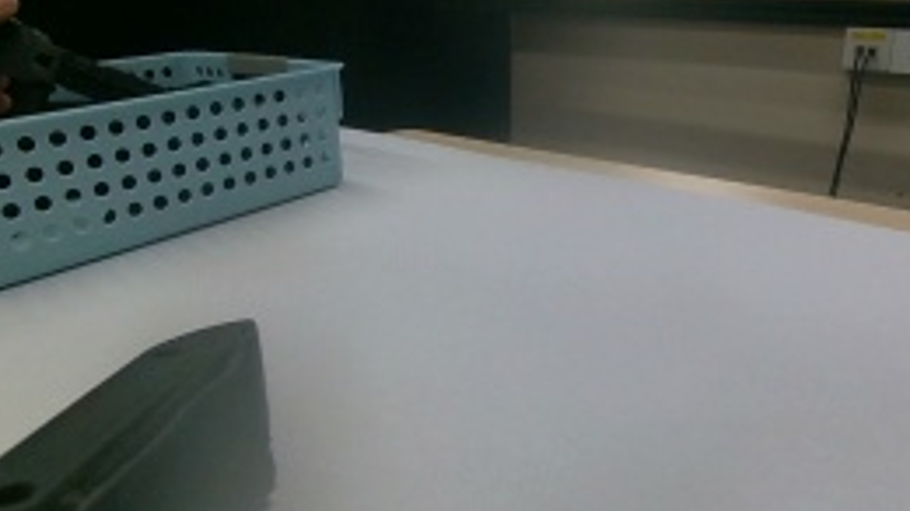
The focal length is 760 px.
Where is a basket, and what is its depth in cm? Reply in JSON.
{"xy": [85, 155], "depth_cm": 40.0}
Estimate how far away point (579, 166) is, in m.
0.65
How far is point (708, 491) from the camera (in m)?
0.24
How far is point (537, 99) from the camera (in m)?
1.84
